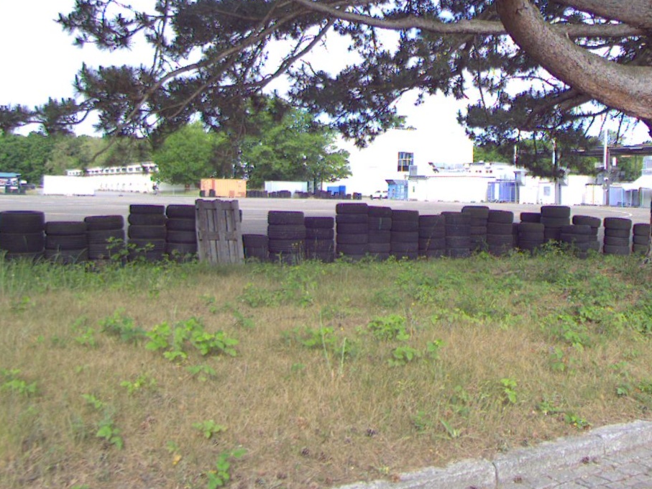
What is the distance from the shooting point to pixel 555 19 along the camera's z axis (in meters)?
9.69

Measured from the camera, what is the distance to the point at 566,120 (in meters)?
15.9

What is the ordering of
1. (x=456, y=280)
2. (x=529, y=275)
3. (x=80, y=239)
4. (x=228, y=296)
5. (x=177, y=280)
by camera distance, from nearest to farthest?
(x=228, y=296), (x=177, y=280), (x=456, y=280), (x=529, y=275), (x=80, y=239)

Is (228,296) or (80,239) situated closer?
(228,296)

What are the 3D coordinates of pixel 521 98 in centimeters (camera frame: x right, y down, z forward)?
(389, -278, 1379)

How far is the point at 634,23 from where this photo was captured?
370 inches

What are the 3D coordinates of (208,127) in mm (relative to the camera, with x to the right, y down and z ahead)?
(-2017, -1922, 12035)

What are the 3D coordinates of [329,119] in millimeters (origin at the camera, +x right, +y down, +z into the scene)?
(64, -2379, 13786)

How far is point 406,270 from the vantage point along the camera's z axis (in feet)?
32.2

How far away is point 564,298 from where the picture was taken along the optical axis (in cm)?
743

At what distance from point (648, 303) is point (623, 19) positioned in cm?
420

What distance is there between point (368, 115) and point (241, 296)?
7399 millimetres

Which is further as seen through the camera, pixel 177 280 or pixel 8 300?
pixel 177 280

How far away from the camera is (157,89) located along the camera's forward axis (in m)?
10.1

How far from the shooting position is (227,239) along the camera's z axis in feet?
39.5

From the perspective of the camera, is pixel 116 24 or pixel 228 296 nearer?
pixel 228 296

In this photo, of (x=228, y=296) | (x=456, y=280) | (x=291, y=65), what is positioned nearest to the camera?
(x=228, y=296)

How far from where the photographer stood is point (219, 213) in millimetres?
12005

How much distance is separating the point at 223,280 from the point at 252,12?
11.6 feet

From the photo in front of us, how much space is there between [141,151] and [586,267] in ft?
20.7

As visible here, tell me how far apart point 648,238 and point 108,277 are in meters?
7.11

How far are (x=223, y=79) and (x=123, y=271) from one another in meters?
3.17

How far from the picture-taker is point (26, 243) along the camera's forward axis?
10312 mm
